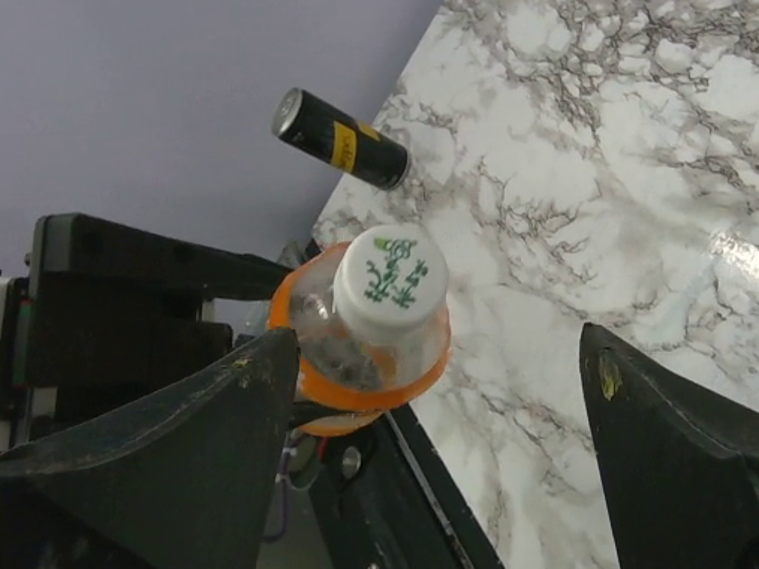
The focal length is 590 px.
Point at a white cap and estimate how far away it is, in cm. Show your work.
Location: (391, 276)
Endpoints: (337, 311), (439, 251)
Apparent span = sqrt((439 - 337)**2 + (311 - 251)**2) = 118 px
Actual span ~ 3.4 cm
Distance = focal length * actual span / apparent span = 590 * 3.4 / 118 = 17.0 cm
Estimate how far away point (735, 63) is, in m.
0.400
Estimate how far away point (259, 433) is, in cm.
12.0
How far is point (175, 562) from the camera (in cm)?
8.5
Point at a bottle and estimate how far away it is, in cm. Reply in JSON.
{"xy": [364, 306], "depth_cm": 16.2}
